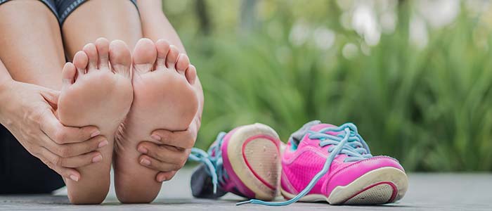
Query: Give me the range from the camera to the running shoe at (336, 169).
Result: ~1.42m
